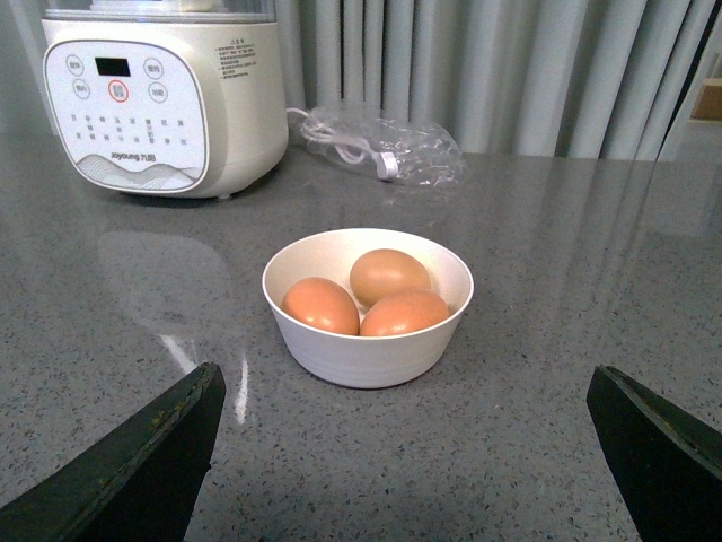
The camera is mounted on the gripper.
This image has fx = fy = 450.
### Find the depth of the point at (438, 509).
18.5 centimeters

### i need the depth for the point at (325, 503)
18.7 centimeters

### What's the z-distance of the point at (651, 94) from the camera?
58.7 centimeters

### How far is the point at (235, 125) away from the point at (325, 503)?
34.7 centimeters

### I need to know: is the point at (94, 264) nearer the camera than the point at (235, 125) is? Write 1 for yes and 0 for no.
1

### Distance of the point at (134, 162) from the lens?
41.4 centimeters

